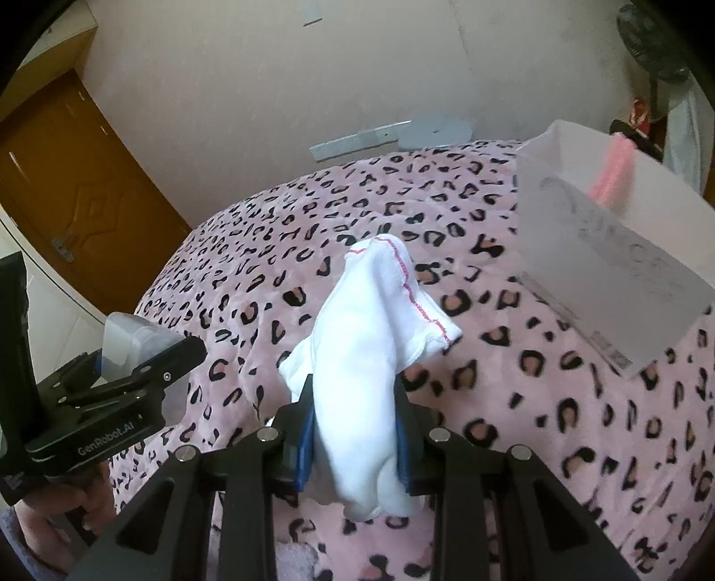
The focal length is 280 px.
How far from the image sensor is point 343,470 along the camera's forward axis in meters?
0.08

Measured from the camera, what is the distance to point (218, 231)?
27.16 inches

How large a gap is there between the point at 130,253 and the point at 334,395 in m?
1.88

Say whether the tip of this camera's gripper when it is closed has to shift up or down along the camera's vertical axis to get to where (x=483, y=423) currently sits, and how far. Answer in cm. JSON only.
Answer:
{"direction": "down", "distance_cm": 6.8}

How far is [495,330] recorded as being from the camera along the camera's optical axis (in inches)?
10.06

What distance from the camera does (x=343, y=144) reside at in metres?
1.14

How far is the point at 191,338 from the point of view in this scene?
0.496ft

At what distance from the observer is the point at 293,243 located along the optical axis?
1.549 ft

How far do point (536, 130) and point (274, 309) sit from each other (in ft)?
4.32

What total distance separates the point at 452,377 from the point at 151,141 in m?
1.95

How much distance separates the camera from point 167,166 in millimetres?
1297

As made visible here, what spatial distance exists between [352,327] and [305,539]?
24.2 cm

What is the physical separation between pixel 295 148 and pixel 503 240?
122.7cm

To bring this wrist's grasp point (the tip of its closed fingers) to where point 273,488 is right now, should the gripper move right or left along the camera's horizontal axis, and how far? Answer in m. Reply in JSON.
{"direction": "left", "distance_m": 0.024}

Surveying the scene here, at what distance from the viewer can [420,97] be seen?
878 millimetres

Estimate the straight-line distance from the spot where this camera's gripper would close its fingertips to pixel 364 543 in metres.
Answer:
0.18

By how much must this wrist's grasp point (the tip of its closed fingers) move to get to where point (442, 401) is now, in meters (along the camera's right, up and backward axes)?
(0.085, -0.051, -0.113)

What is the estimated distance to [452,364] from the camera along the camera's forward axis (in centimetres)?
26.0

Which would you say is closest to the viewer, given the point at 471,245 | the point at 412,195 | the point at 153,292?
the point at 471,245

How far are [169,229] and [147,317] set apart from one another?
4.644 feet

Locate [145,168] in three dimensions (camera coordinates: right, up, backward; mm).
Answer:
(-1412, 962, -1301)

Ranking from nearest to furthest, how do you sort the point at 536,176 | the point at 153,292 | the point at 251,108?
the point at 536,176 < the point at 153,292 < the point at 251,108

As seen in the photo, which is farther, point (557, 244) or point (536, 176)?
point (557, 244)

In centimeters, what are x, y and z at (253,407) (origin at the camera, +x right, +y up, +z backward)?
(-12.4, -12.4, -31.7)

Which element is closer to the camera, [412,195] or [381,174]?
[412,195]

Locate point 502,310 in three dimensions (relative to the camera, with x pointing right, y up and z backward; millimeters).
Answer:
(161, -2, -264)

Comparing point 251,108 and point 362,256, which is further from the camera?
point 251,108
